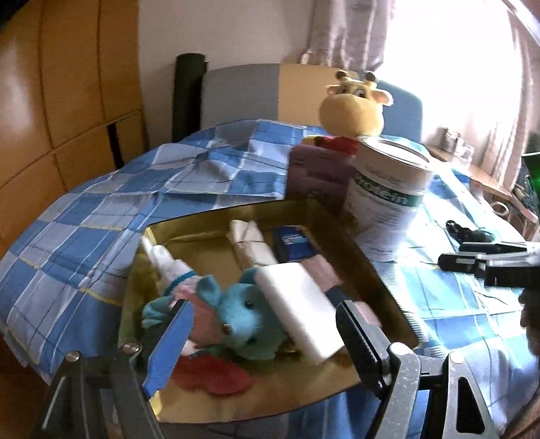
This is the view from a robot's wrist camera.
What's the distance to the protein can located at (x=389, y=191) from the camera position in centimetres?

About 25.9 centimetres

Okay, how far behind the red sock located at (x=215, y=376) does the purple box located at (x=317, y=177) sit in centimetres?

About 19.8 centimetres

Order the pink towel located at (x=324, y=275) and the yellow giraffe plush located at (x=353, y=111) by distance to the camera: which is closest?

The pink towel

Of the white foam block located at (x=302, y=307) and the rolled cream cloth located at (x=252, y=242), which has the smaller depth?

The white foam block

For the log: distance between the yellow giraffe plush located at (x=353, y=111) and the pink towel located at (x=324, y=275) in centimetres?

About 24.6 centimetres

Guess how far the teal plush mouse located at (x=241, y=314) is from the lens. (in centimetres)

About 16.7 centimetres

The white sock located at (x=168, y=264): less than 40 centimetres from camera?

Yep

